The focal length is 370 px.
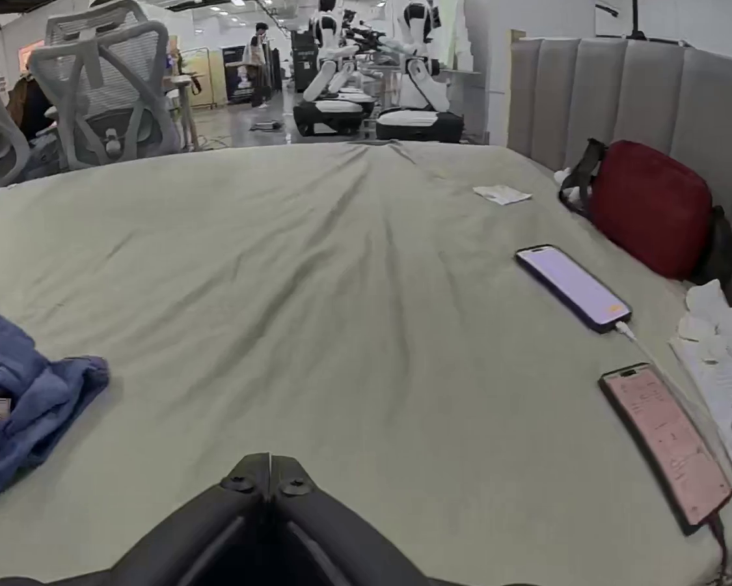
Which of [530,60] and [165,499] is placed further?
[530,60]

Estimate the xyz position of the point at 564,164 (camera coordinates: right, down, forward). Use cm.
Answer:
(49.8, -30.3, 80.7)

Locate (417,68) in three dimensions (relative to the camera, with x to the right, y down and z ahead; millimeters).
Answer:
(493, -1757, 2625)

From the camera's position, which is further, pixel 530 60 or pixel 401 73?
pixel 401 73

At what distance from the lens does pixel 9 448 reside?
157mm

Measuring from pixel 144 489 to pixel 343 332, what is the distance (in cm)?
20.9

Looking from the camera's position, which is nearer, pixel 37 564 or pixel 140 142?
pixel 37 564

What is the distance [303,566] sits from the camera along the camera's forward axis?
0.067 m

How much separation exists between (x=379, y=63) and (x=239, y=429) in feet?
12.812

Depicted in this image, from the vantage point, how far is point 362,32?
238.7 cm

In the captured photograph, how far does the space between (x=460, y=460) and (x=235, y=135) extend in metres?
4.293

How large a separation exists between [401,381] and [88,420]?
248 mm

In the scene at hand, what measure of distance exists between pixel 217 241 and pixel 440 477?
399 mm

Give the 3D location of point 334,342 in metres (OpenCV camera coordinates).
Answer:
(-0.027, 0.043, 0.321)

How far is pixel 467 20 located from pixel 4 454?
4.057 m

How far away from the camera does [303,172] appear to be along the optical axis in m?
0.748

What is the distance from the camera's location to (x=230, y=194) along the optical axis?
0.629m

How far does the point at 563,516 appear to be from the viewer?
0.641 ft

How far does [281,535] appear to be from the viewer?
0.249 ft

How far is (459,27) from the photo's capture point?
2938mm

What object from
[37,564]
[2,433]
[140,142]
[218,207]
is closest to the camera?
[37,564]

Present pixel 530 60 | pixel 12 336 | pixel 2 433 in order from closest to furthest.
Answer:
pixel 2 433
pixel 12 336
pixel 530 60

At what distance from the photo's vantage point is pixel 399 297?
38.4cm
